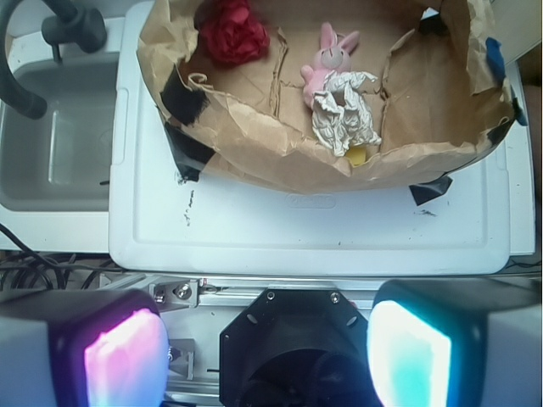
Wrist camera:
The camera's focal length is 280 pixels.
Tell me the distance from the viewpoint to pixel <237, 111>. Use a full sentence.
The camera sees pixel <237, 111> at a depth of 15.7 cm.

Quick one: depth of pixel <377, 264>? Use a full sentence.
The camera sees pixel <377, 264> at a depth of 26.6 cm.

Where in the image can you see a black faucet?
<72, 25>

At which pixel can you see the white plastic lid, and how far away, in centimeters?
<297, 230>, 27.2 cm

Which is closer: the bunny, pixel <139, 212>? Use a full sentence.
Of the bunny and pixel <139, 212>, the shallower in depth is the bunny.

